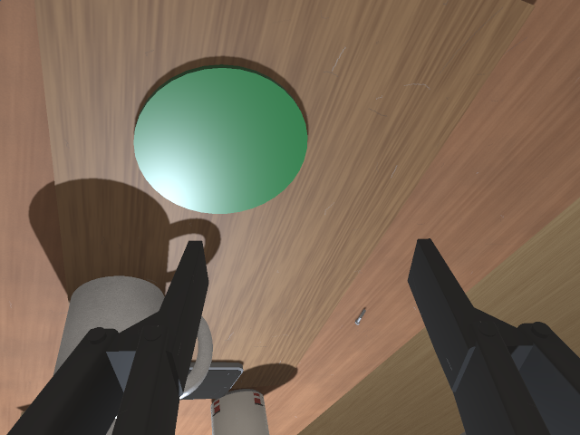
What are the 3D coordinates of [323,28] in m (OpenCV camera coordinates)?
(0.016, -0.091, 0.183)

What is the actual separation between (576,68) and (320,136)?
0.17 m

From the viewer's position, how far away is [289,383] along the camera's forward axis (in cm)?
48.4

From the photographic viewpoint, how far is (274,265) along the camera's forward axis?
0.997ft

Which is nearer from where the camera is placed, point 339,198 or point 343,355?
point 339,198

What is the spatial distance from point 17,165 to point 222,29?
13.1 cm

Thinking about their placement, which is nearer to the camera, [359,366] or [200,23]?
[200,23]

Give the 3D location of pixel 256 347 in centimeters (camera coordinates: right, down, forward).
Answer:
(-3.4, 13.5, 39.3)

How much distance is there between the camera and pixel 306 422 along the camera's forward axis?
610mm

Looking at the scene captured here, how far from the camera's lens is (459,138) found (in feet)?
0.83

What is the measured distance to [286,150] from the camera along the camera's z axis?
0.732 feet

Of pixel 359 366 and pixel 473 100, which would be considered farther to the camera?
pixel 359 366

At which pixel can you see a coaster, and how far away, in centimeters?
[220,139], 20.8 centimeters

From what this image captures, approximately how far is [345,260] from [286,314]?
0.09m

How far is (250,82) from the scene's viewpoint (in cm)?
19.0

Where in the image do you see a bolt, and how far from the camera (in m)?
[360, 317], 0.393 m

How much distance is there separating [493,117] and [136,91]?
0.712 ft

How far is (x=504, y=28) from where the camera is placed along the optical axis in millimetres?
202

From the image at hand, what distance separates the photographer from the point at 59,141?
0.19 meters
